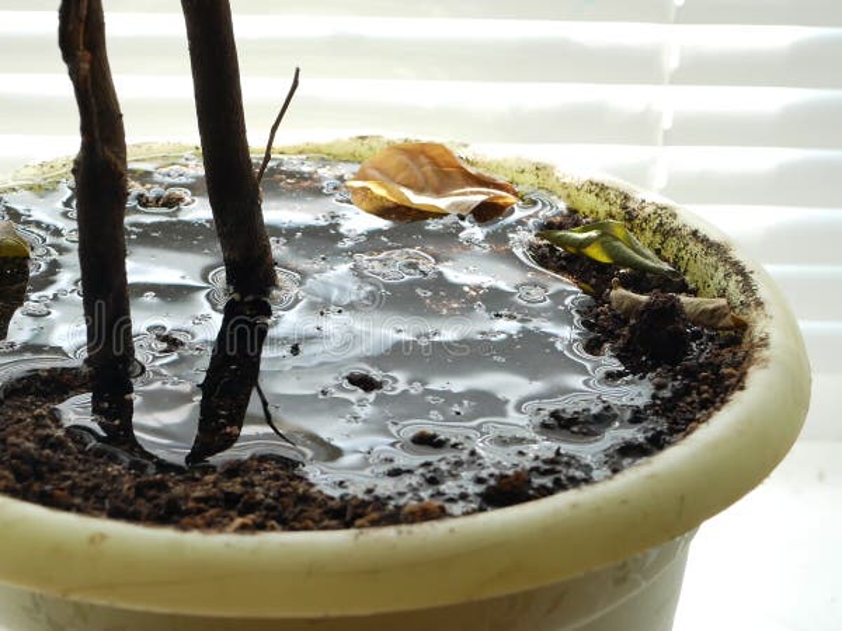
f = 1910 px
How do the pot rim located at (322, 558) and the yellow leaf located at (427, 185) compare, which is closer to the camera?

The pot rim

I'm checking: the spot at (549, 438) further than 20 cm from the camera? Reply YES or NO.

YES

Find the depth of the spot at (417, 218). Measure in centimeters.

54.8 cm

